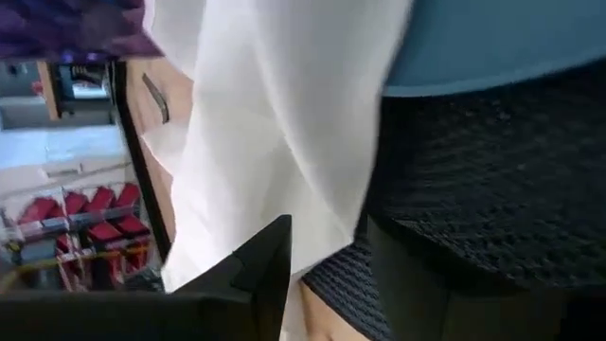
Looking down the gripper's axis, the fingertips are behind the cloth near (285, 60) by 19 millimeters.
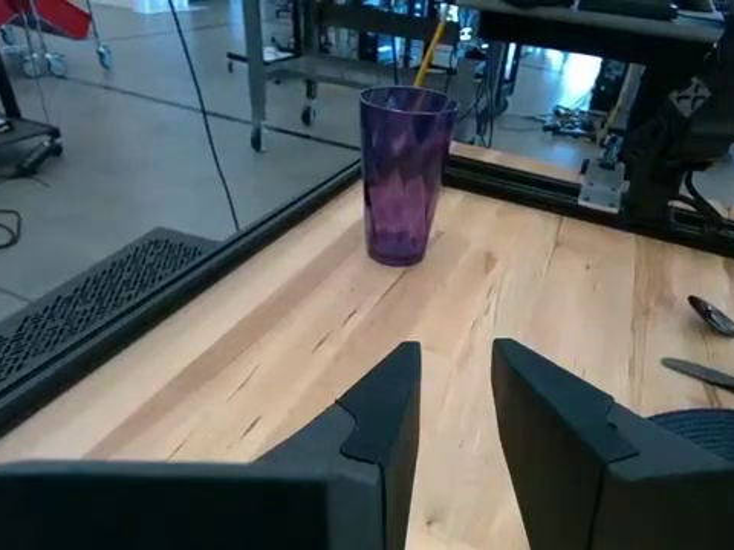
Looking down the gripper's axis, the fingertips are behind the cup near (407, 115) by 332 millimeters.
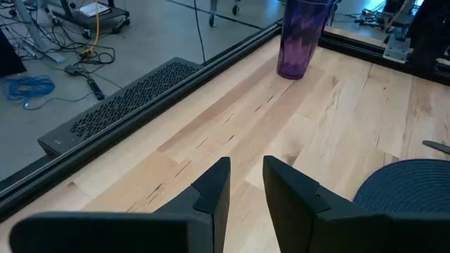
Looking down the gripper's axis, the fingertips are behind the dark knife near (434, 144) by 252 millimeters.
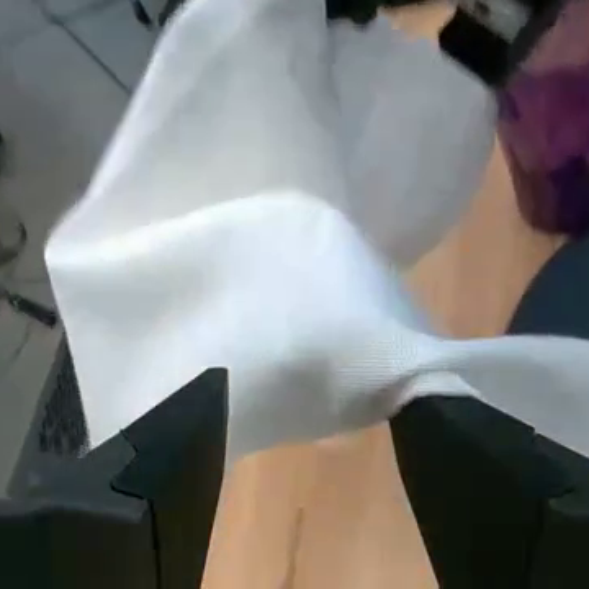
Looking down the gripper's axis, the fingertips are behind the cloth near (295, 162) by 80 millimeters.
